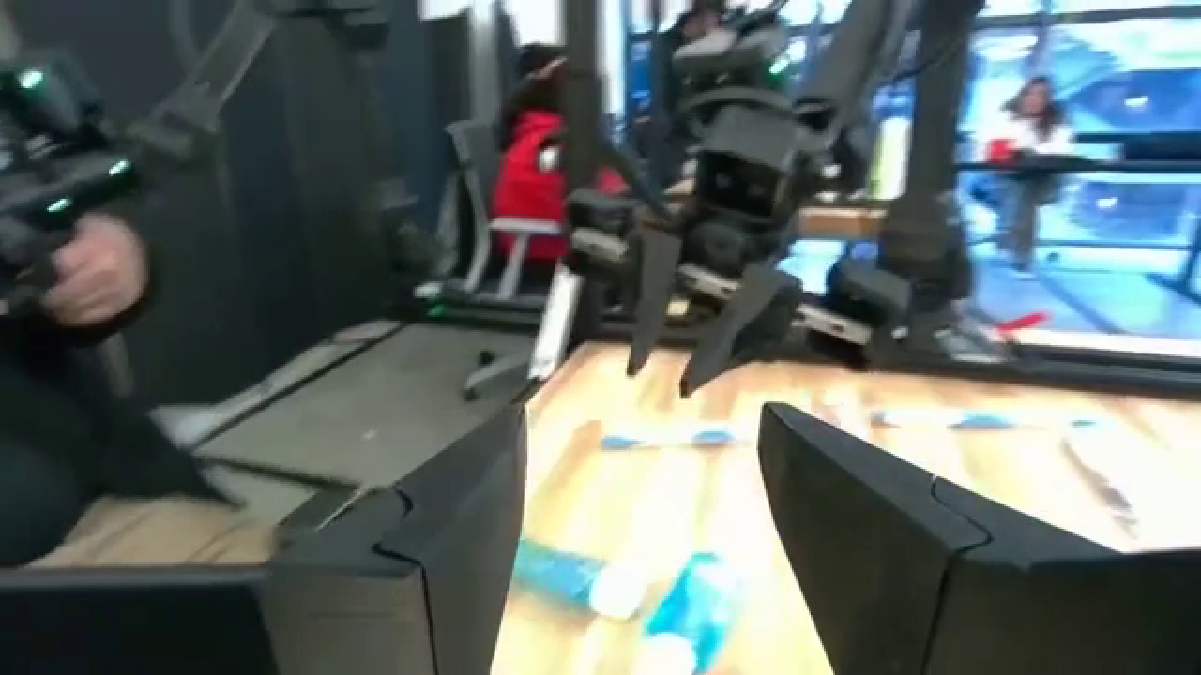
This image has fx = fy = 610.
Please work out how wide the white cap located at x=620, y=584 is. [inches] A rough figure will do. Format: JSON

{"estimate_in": 1}

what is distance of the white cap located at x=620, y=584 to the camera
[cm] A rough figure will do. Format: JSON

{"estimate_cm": 33}

